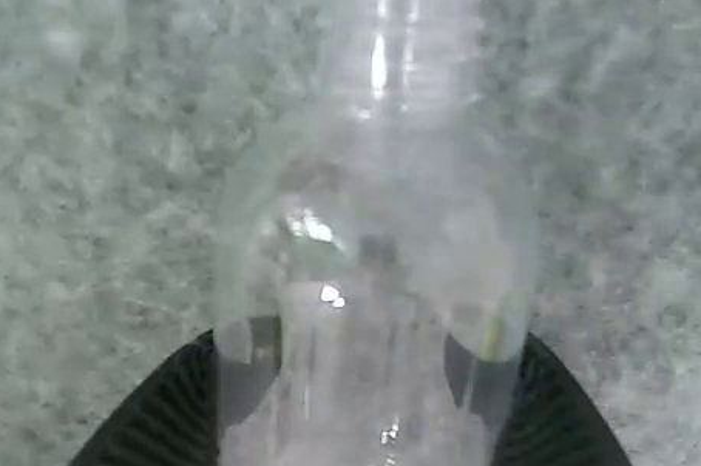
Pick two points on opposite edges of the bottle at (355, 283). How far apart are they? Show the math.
True size: about 5.4 cm
Opposite edges: (216, 283), (533, 283)
Size in the image = 533 - 216 = 317 px
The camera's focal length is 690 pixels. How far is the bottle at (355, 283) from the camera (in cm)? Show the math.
Distance = focal length * true size / size in the image = 690 * 5.4 / 317 = 11.8 cm
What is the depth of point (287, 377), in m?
0.112
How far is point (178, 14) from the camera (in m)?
0.105
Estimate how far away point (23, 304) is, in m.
0.122
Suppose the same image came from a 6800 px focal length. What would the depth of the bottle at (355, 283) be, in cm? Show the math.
Distance = focal length * true size / size in the image = 6800 * 5.4 / 317 = 115.8 cm
